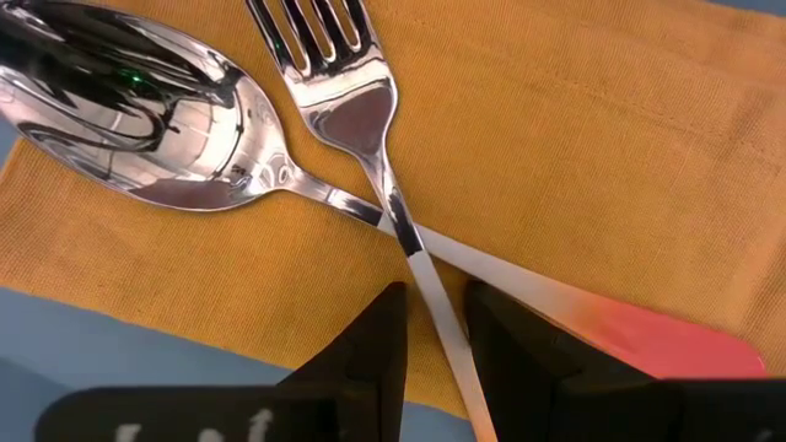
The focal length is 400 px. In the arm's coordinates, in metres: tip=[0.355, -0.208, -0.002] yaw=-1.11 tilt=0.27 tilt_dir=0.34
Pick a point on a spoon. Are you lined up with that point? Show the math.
Spoon: pixel (136, 117)
Spot straight below the gripper: (433, 294)
Gap right in the picture: about -0.073 m
Gap up in the picture: about 0.047 m
Picture right, in the arm's axes = (cos(yaw), sin(yaw)) = (cos(-1.11), sin(-1.11)) = (0.445, -0.896)
Picture up, in the arm's axes = (-sin(yaw), cos(yaw)) = (0.896, 0.445)
Move = gap right * picture right + gap up * picture up = -0.073 * (0.445, -0.896) + 0.047 * (0.896, 0.445) = (0.010, 0.086) m
Target = tip + move = (0.355, -0.208) + (0.010, 0.086) = (0.365, -0.122) m
Length of the move = sqrt(0.010^2 + 0.086^2) = 0.087 m
Lined up (within 0.02 m)? 0.087 >= 0.02, so no
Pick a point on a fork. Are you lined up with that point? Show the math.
Fork: pixel (357, 123)
Spot straight below the gripper: (433, 294)
Gap right in the picture: about -0.019 m
Gap up in the picture: about 0.046 m
Picture right, in the arm's axes = (cos(yaw), sin(yaw)) = (cos(-1.11), sin(-1.11)) = (0.445, -0.896)
Picture up, in the arm's axes = (-sin(yaw), cos(yaw)) = (0.896, 0.445)
Move = gap right * picture right + gap up * picture up = -0.019 * (0.445, -0.896) + 0.046 * (0.896, 0.445) = (0.033, 0.037) m
Target = tip + move = (0.355, -0.208) + (0.033, 0.037) = (0.388, -0.171) m
Length of the move = sqrt(0.033^2 + 0.037^2) = 0.050 m
Lined up (within 0.02 m)? 0.050 >= 0.02, so no
